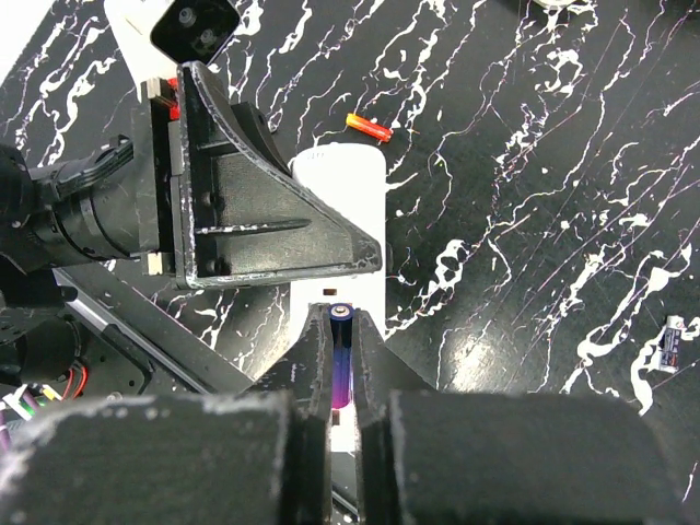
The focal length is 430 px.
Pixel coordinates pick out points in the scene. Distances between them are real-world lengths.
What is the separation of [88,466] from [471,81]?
16.20 inches

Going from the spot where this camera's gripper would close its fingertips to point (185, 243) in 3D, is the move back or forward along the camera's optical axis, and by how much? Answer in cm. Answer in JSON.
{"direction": "forward", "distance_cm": 3.1}

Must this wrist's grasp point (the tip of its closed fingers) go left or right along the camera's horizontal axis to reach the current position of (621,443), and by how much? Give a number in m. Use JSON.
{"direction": "right", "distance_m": 0.022}

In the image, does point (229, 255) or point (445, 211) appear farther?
point (445, 211)

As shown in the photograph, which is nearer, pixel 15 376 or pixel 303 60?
pixel 15 376

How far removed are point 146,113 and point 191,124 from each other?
21mm

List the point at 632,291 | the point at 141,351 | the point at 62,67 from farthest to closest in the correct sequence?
the point at 62,67 > the point at 141,351 > the point at 632,291

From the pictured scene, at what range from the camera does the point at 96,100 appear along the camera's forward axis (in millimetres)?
458

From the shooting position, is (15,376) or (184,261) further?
(15,376)

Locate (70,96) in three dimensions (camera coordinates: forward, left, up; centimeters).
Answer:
(46.5, 31.2, 18.7)

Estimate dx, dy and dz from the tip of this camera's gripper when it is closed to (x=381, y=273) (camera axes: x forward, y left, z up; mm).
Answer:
(48, -14, 16)

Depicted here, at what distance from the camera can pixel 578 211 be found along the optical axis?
0.348m

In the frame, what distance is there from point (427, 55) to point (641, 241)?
24.3 centimetres

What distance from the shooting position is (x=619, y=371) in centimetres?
32.8

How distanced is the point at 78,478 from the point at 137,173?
0.184 meters

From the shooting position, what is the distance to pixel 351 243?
0.183m

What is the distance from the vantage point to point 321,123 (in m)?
0.403

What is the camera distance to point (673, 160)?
0.339 m

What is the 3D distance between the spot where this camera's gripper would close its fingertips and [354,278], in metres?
0.046

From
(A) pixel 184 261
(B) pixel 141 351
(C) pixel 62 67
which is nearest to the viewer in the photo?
(A) pixel 184 261

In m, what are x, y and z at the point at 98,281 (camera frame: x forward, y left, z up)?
(0.434, 0.261, -0.015)

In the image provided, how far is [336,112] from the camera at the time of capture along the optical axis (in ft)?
1.316

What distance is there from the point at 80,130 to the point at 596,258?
523mm

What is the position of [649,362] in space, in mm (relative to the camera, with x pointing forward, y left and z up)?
(325, -226, -73)

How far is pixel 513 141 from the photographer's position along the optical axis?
366mm

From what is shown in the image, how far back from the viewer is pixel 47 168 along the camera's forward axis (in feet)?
0.715

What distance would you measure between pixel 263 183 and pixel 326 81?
0.843 ft
